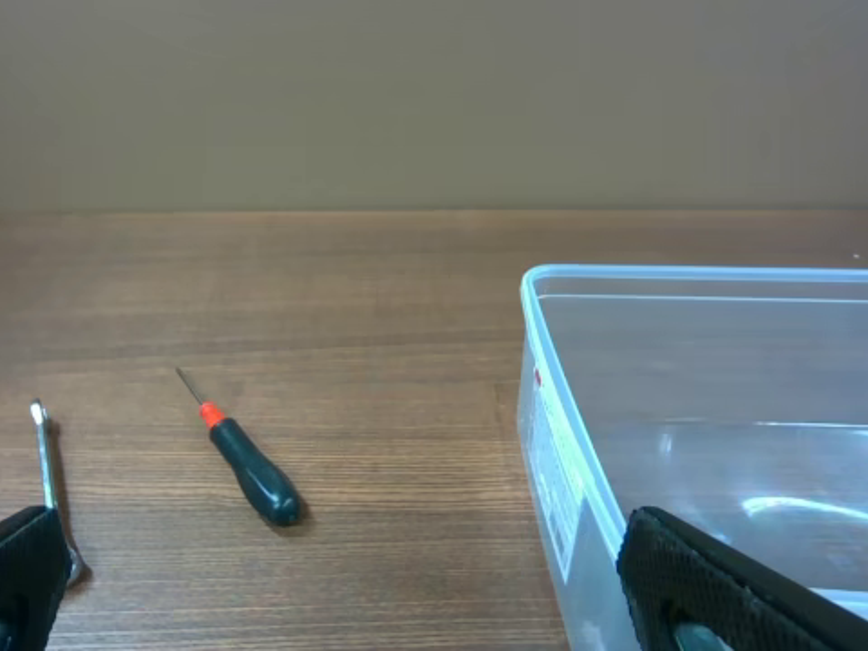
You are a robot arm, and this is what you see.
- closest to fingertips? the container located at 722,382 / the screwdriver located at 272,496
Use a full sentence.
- Comparing the container located at 722,382 with the screwdriver located at 272,496, the fingertips are nearer to the screwdriver.
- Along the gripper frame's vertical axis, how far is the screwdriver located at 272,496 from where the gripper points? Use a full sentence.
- The up/down move of the end effector in its own frame that lines it up with the screwdriver located at 272,496 is 13.0 cm down.
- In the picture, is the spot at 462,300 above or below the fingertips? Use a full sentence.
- The spot at 462,300 appears above the fingertips in the picture.
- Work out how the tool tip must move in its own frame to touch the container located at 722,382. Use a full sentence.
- In the gripper frame, the offset from the fingertips to the container located at 722,382 is 21.1 cm right, 10.0 cm down and 21.1 cm forward.
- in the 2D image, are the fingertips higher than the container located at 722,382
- No.
